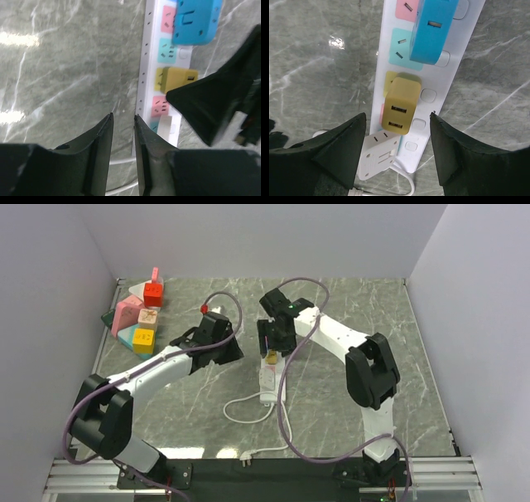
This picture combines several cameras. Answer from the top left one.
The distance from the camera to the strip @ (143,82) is 24.5 centimeters.
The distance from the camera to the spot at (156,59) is 22.7 centimeters.
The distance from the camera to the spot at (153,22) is 21.5 centimeters.
